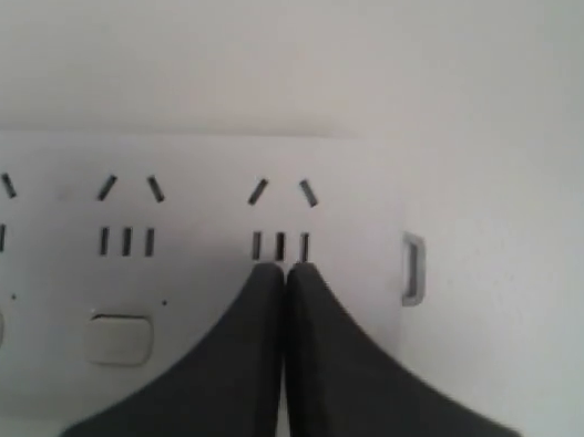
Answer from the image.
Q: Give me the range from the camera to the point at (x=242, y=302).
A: about 9.8cm
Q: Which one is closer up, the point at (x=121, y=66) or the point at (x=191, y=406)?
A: the point at (x=191, y=406)
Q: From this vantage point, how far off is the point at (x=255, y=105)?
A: about 18.5cm
